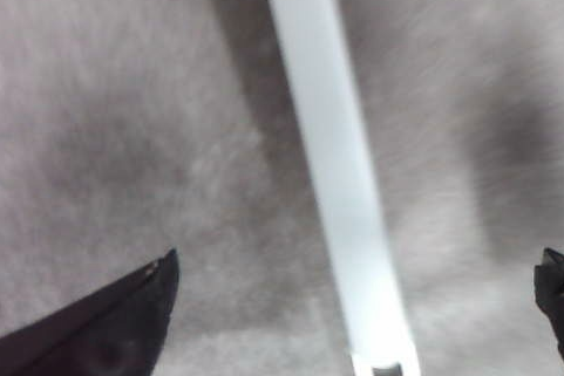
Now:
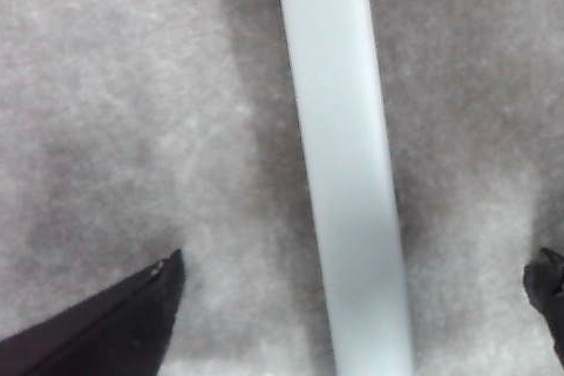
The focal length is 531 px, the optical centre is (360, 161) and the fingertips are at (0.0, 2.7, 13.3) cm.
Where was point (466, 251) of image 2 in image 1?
[432, 228]
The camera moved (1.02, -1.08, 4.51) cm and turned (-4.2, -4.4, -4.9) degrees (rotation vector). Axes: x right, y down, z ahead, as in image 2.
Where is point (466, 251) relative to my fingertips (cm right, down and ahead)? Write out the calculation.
Same point in image 1: (432, 228)
Lens distortion: small
Without the rotation = (432, 228) rotated by (4.2, 4.4, 4.9) degrees = (469, 197)
Parallax in y = 197 - 251 = -54 px
Pixels from centre = 197 - 161 = 36 px
Depth = (focal length * move down - pixels from centre * move ahead) / parallax = (531 * (-1.08) - 36 * 4.51) / (-54) = (-573.48 - 162.36) / (-54) = -735.84 / (-54) = 13.6 cm
Right of the camera = (x - centre x) * depth / focal length = (466 - 360) * 13.6 / 531 = 2.7 cm
Down from the camera = (y - centre y) * depth / focal length = (251 - 161) * 13.6 / 531 = 2.3 cm
From the fingertips = (right, down, depth) - fingertips = (2.7, 2.3, 13.6) - (0.0, 2.7, 13.3) = (2.7, -0.4, 0.3) cm
Would the fingertips close on that exact spot? maybe
